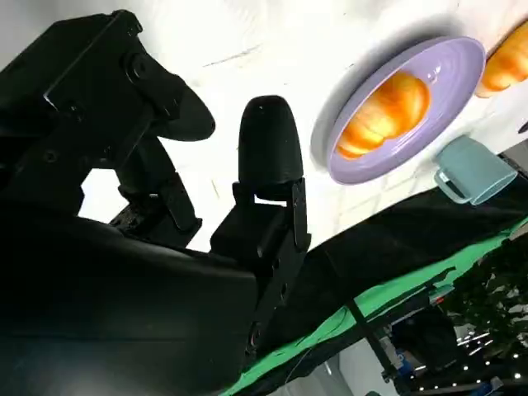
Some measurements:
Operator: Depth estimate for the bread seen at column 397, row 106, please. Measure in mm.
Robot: about 298 mm
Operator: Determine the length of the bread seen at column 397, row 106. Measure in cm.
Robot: about 10.5 cm
